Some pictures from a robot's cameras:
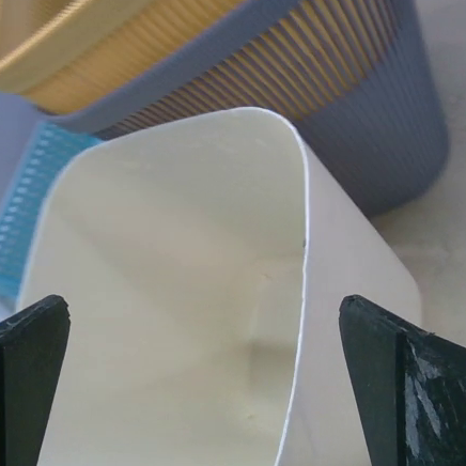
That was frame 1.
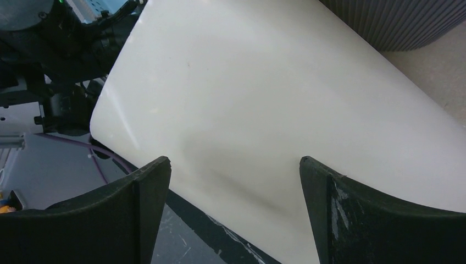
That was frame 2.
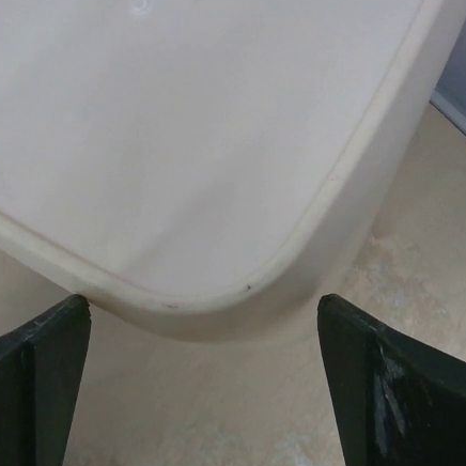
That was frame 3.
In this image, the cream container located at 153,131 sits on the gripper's left.
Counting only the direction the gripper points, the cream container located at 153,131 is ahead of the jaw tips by 4.1 cm.
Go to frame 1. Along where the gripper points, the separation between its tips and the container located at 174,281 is 16.4 cm.
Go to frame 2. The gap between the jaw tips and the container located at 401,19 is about 20.4 cm.
